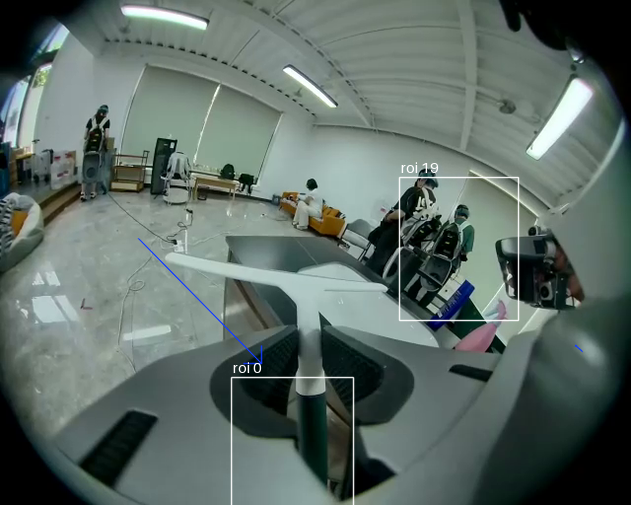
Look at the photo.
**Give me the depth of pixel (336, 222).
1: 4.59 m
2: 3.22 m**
2

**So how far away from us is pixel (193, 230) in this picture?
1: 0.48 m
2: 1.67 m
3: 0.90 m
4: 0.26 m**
2

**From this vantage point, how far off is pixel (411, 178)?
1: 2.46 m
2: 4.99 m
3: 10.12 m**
1

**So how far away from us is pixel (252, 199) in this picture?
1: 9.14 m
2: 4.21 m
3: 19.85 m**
2

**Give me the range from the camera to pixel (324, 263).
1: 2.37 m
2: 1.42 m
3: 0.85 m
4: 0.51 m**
4

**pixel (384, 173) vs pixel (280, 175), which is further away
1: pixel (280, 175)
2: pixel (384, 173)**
1

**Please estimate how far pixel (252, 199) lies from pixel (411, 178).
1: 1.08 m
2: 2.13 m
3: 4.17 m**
3

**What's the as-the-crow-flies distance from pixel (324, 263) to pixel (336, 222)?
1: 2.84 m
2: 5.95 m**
1

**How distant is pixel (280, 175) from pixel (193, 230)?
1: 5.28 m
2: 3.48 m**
2

